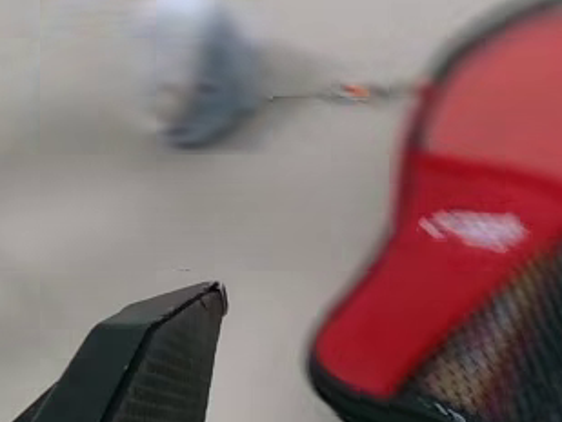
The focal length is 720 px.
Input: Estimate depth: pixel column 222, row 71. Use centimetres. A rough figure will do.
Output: 35 centimetres
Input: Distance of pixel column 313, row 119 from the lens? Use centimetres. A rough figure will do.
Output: 37 centimetres
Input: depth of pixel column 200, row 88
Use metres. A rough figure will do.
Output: 0.35 metres
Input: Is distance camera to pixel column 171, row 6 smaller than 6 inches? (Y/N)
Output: N
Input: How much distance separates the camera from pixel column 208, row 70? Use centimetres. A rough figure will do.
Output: 35 centimetres
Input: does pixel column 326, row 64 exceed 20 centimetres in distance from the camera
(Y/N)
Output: Y
